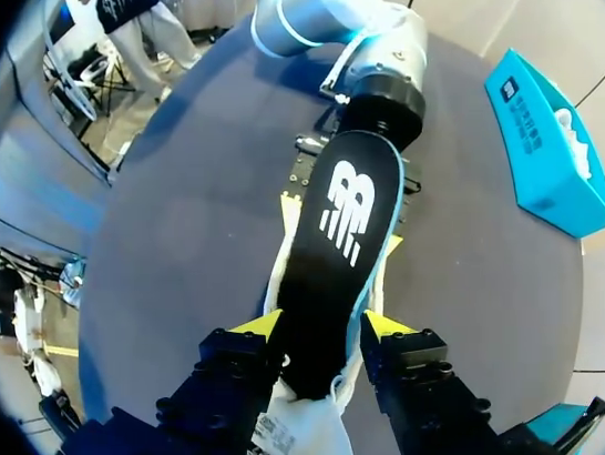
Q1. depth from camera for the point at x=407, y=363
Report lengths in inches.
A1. 2.7

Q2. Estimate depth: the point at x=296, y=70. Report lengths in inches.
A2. 13.2

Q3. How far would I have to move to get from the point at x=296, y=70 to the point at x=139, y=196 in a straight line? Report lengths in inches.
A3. 12.5

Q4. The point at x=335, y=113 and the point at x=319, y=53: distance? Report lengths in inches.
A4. 7.0

